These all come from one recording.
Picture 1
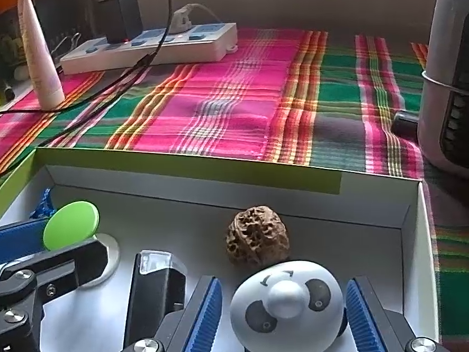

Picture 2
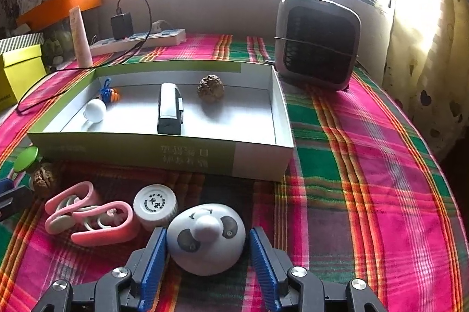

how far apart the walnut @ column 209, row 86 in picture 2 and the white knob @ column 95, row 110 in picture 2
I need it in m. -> 0.123 metres.
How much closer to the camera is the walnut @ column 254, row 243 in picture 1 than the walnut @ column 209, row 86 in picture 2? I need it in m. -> 0.068 metres.
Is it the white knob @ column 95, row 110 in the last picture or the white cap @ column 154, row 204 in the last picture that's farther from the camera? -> The white knob.
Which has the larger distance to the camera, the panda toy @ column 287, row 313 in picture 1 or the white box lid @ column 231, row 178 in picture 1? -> The white box lid.
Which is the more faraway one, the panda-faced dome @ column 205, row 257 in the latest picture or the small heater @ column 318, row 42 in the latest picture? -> The small heater.
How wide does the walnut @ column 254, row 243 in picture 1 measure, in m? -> 0.028 metres.
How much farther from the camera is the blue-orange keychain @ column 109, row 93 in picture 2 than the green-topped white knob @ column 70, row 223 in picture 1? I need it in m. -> 0.088 metres.
